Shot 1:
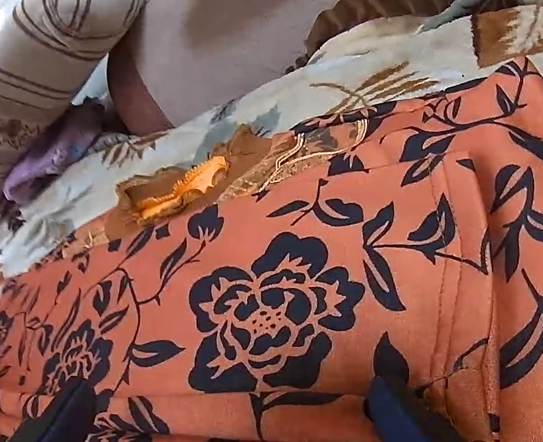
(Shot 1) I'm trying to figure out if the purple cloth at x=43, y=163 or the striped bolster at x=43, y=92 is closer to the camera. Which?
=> the striped bolster
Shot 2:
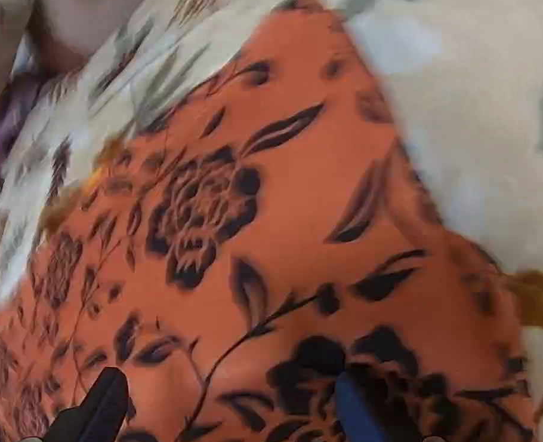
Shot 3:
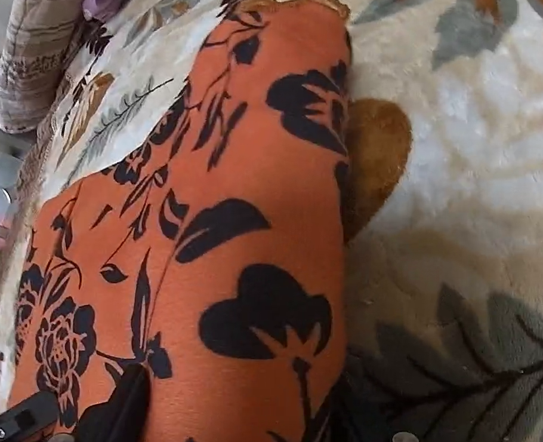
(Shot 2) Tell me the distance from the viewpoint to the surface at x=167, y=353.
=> 14.8 cm
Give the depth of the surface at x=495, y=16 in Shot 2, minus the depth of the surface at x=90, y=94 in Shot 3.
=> -30.7 cm
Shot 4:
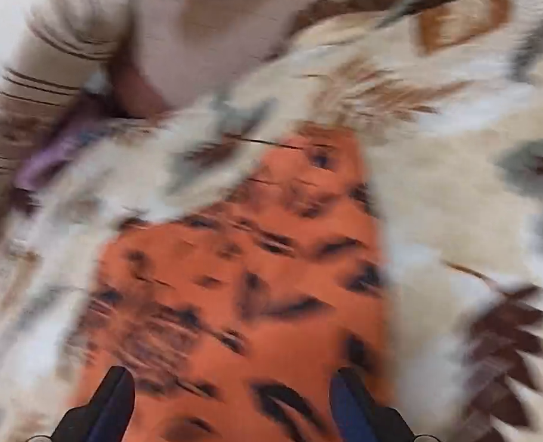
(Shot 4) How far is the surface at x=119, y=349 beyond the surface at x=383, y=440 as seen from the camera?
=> 15.4 cm
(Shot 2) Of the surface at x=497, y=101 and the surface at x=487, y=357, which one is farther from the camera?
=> the surface at x=497, y=101
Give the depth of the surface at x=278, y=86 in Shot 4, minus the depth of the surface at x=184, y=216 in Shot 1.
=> 20.5 cm
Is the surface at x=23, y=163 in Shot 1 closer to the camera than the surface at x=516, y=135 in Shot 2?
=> no
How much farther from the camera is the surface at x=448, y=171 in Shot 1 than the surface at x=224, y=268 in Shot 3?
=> 5.4 cm
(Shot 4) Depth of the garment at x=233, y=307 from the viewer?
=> 21.1 cm
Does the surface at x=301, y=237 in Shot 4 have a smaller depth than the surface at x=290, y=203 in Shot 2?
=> no
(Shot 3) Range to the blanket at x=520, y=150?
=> 10.8 cm
